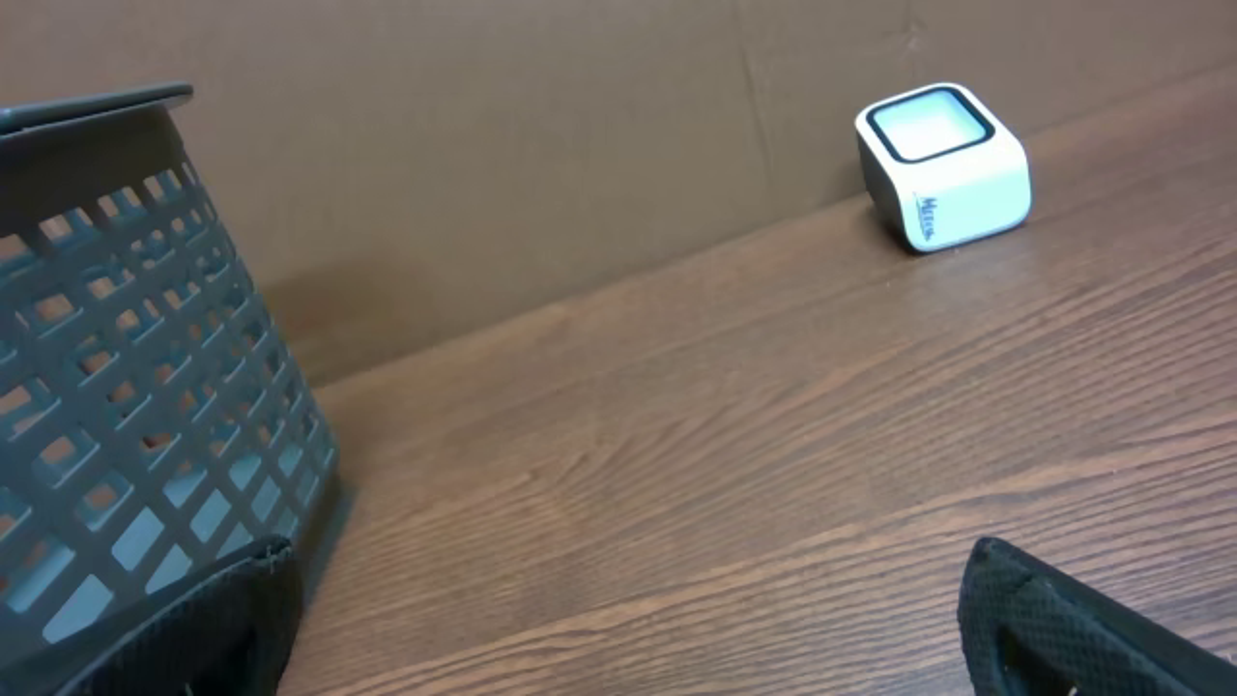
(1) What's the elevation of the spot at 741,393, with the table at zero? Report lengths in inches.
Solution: Its height is 0.0 inches.
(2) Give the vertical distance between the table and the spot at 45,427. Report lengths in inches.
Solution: Its height is 6.9 inches.
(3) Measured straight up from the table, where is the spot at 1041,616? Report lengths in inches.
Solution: Its height is 6.5 inches.
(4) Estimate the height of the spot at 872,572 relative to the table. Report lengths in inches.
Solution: It's 0.0 inches up.
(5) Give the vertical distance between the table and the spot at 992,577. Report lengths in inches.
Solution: It's 6.3 inches up.
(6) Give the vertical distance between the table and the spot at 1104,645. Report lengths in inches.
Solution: Its height is 6.7 inches.
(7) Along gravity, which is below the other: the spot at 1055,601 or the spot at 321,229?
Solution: The spot at 321,229 is lower.
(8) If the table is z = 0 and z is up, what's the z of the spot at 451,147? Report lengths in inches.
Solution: It's 6.6 inches up.
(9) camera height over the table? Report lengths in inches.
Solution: It's 9.5 inches up.
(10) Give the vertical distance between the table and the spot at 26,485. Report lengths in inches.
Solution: It's 6.5 inches up.
